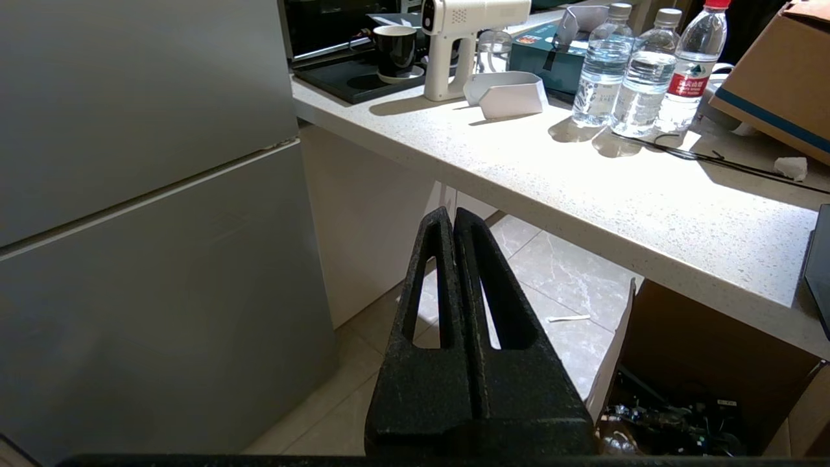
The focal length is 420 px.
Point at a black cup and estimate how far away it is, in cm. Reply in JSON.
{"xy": [393, 37], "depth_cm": 80.8}
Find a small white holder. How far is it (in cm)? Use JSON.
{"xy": [508, 93], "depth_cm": 71.8}
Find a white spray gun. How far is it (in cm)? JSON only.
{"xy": [454, 18], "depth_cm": 72.0}
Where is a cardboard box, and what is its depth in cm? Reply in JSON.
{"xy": [773, 93], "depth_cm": 57.9}
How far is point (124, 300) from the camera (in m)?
0.67
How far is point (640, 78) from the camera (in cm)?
63.8
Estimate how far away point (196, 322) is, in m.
0.79
